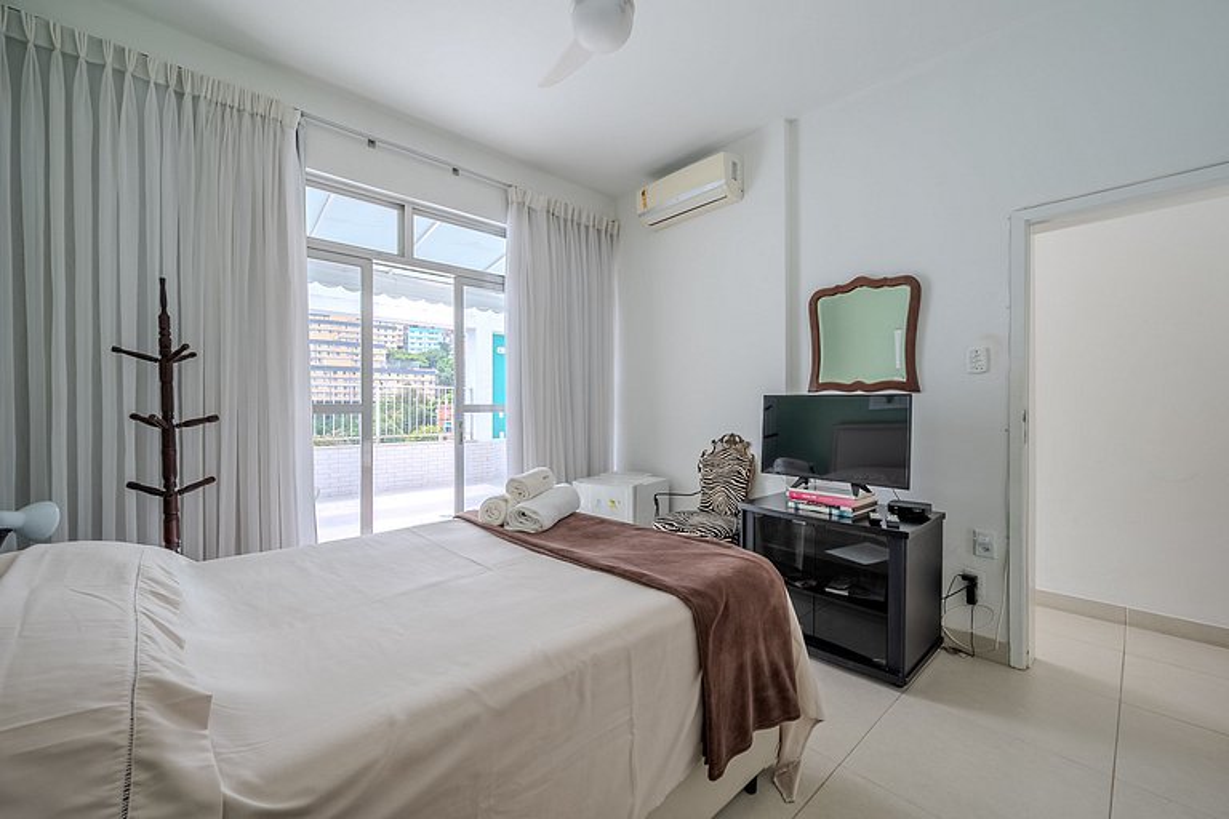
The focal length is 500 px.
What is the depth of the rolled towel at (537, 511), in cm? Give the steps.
Opposite edges: (506, 529), (578, 494)
Actual size ≈ 34.6 cm
Size in the image = √((578 − 506)² + (529 − 494)²) = 80 px
Distance = focal length × actual size ÷ size in the image = 500 × 34.6 ÷ 80 = 216.2 cm
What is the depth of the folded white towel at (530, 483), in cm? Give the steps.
Opposite edges: (504, 493), (554, 476)
Actual size ≈ 24.4 cm
Size in the image = √((554 − 504)² + (493 − 476)²) = 53 px
Distance = focal length × actual size ÷ size in the image = 500 × 24.4 ÷ 53 = 230.2 cm
